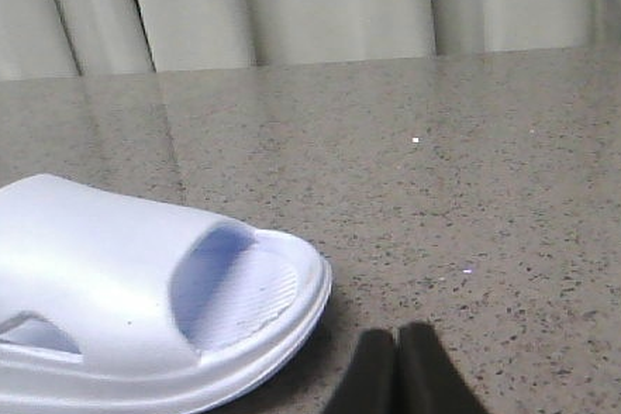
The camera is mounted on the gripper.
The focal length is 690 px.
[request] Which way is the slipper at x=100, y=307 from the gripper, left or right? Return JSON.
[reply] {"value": "left"}
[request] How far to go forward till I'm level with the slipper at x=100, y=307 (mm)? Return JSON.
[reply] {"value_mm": 97}
